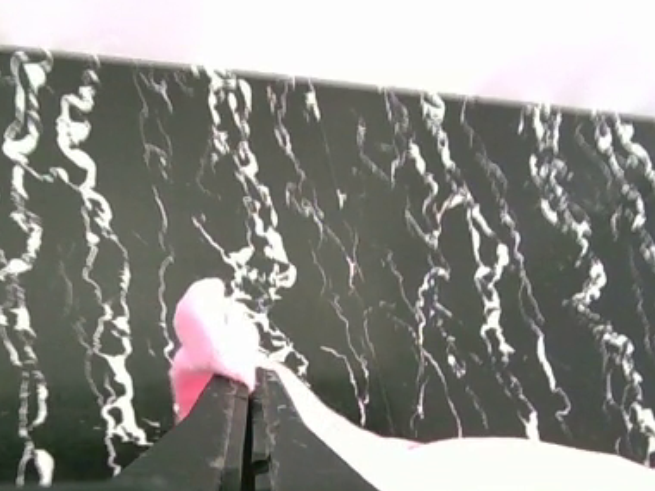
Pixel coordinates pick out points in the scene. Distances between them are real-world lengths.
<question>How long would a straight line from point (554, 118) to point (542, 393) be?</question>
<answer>~33.3 cm</answer>
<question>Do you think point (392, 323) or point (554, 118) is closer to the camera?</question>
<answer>Point (392, 323)</answer>
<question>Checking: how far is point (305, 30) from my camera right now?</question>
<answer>~58.7 cm</answer>
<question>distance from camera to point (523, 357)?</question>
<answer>~57.4 cm</answer>
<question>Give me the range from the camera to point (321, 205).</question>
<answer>~57.2 cm</answer>
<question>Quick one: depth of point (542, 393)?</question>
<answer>~56.3 cm</answer>
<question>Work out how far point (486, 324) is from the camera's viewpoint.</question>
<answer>~57.7 cm</answer>
